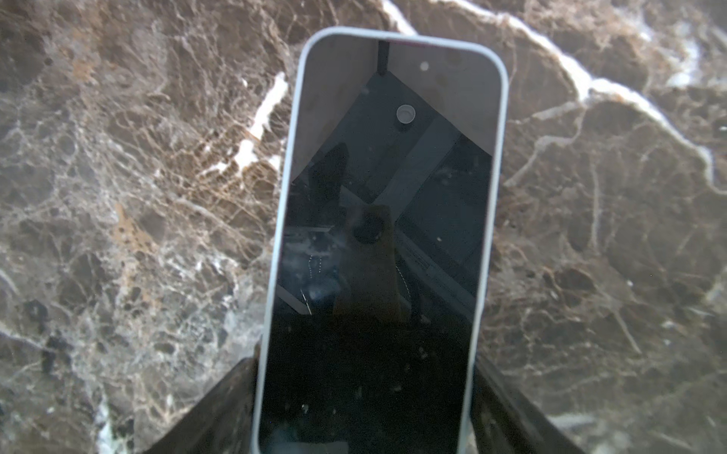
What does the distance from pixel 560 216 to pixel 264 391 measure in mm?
125

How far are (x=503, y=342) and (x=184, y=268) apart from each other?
12.6cm

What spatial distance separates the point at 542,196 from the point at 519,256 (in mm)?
24

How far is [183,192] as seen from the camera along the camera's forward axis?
0.100 meters

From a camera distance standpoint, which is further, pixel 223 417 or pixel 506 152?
pixel 506 152

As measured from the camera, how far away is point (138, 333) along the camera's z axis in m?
0.099

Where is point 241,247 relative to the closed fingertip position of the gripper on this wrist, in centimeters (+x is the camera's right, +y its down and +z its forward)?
(-4.6, -4.2, 0.5)

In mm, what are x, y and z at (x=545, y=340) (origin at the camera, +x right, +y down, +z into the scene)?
(70, 42, 98)

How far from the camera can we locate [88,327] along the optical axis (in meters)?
0.099

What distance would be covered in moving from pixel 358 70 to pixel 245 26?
0.169ft

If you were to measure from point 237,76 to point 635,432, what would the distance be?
0.661 feet

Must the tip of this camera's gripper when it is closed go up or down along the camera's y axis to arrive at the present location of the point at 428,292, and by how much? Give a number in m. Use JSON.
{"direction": "up", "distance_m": 0.028}

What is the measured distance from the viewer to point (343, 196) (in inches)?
3.59

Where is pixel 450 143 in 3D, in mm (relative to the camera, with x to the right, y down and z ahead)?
(31, -27, 92)

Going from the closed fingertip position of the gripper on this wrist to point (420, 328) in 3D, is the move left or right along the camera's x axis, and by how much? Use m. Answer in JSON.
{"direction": "right", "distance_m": 0.021}

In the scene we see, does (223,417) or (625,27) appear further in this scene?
(625,27)

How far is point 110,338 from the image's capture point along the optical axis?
0.324 ft

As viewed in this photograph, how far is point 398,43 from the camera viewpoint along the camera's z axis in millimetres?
92

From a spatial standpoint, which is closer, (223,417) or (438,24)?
(223,417)

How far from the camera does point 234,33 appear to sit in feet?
0.335

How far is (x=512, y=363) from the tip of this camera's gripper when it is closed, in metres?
0.059

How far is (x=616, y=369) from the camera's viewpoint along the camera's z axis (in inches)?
3.84

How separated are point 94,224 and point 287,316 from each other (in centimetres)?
8.6

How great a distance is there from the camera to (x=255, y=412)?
0.087m

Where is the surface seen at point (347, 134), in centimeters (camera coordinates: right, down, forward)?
(-0.6, -3.1, 9.3)
